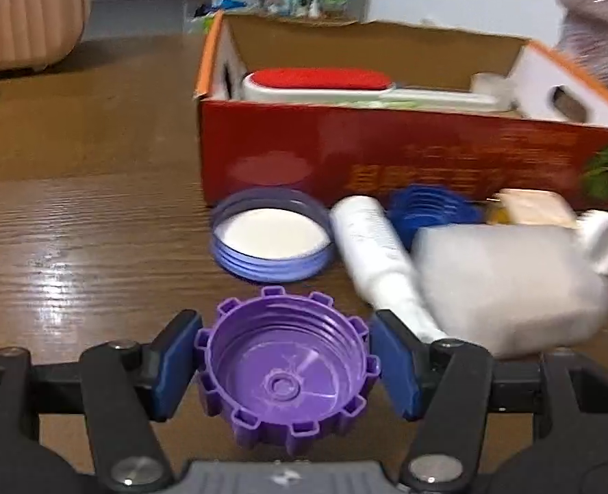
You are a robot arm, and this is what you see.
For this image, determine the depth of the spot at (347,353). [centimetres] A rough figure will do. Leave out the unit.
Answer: 15
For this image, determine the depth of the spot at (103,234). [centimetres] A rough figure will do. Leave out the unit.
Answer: 28
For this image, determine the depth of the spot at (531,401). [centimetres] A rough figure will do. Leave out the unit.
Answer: 9
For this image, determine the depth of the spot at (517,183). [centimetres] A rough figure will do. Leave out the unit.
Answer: 31
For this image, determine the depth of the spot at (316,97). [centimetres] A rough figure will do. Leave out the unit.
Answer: 40
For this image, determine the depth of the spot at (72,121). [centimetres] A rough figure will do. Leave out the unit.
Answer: 38
